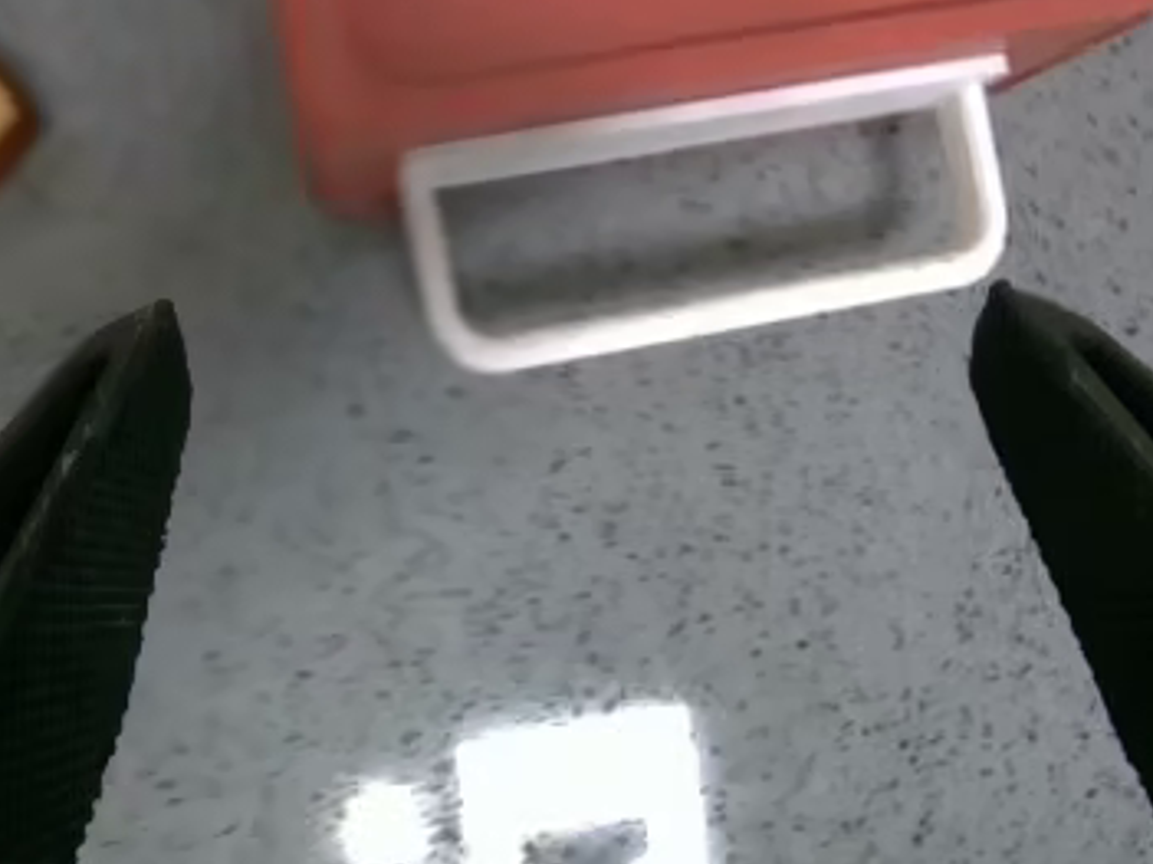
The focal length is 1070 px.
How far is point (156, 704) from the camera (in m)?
0.284
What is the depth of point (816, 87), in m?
0.245
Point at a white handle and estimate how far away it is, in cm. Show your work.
Position in the image: (944, 83)
Edges: (416, 268), (996, 169)
Span in the image = sqrt((996 - 416)^2 + (268 - 169)^2) = 588 px
Actual span: about 14.8 cm
Depth = focal length * actual span / span in the image = 1070 * 14.8 / 588 = 26.9 cm
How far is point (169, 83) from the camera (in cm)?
29.1
